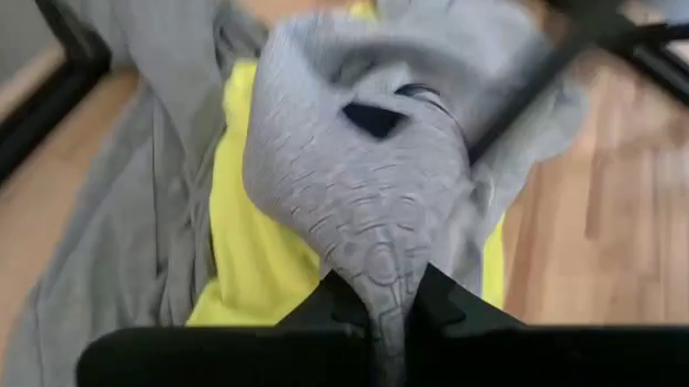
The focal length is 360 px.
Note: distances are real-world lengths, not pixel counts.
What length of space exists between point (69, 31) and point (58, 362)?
0.718ft

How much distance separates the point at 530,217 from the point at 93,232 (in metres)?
0.40

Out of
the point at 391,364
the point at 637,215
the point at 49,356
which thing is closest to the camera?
the point at 391,364

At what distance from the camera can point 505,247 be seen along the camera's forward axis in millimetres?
365

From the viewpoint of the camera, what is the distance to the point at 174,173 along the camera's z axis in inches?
10.10

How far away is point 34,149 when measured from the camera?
0.24m

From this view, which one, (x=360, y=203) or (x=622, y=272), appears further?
(x=622, y=272)

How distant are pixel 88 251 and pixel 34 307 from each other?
1.67 inches

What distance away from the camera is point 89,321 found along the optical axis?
22.3cm

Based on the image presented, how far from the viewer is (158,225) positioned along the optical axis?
24.6cm

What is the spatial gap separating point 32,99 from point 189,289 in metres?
0.17

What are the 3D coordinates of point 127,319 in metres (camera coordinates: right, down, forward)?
(-0.139, 0.081, 0.226)

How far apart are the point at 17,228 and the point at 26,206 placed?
0.01 m

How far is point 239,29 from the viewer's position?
0.995 ft

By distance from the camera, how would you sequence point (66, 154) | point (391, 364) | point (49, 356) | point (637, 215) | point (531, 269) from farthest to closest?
point (637, 215) → point (531, 269) → point (66, 154) → point (49, 356) → point (391, 364)

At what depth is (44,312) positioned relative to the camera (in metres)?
0.22

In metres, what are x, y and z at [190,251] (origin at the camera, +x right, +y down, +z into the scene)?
(-0.107, 0.040, 0.246)

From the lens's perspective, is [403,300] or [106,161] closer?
[403,300]

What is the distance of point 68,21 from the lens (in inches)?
9.67

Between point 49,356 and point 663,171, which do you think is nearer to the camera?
point 49,356

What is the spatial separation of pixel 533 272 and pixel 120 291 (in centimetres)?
37.1

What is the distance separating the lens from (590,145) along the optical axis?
0.46 m

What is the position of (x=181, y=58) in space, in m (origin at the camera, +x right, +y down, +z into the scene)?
(-0.121, -0.100, 0.263)
